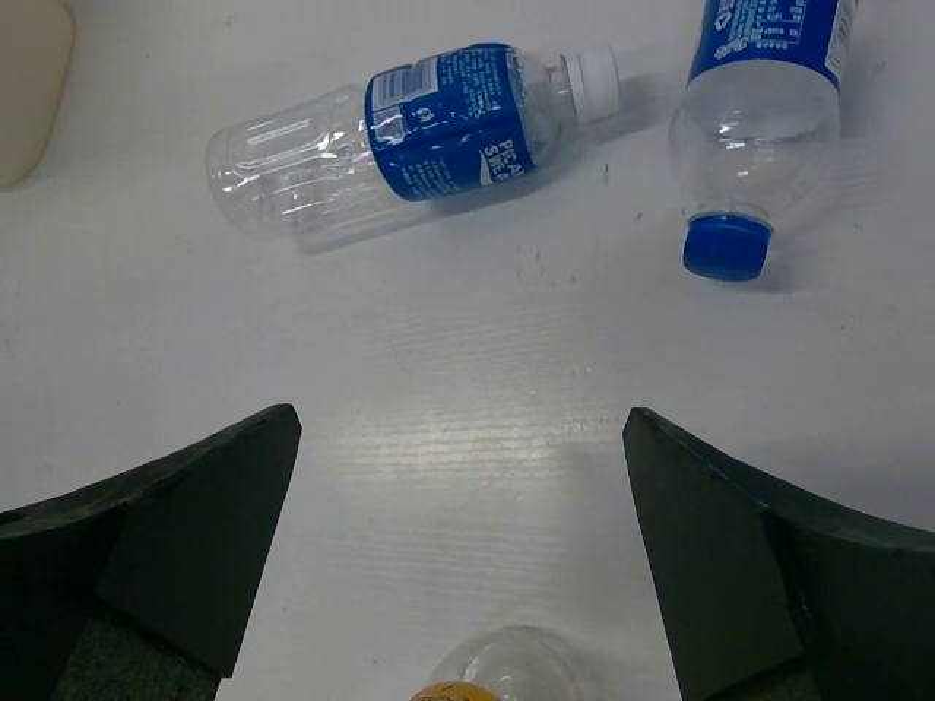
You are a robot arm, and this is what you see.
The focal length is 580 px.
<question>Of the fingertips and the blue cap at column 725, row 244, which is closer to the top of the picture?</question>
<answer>the blue cap at column 725, row 244</answer>
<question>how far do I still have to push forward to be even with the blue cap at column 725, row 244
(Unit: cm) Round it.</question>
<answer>9 centimeters</answer>
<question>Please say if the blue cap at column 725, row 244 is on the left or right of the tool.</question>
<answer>right</answer>
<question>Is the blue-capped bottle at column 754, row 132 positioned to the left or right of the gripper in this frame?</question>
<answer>right</answer>
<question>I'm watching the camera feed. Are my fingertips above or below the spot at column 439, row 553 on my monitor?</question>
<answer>above</answer>
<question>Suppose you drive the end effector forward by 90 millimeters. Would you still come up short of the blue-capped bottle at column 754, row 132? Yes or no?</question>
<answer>yes</answer>
